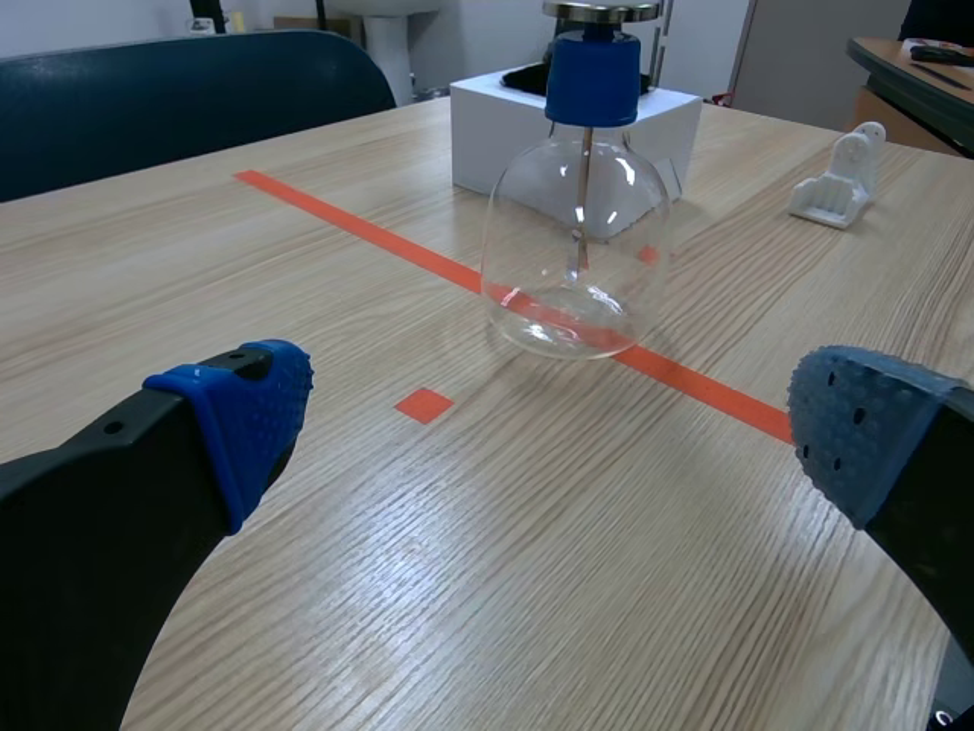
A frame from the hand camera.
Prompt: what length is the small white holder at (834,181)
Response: That's around 8.1 centimetres.

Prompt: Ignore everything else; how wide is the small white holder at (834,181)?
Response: 4.4 centimetres, roughly.

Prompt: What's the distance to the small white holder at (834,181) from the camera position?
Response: Close to 45.5 centimetres.

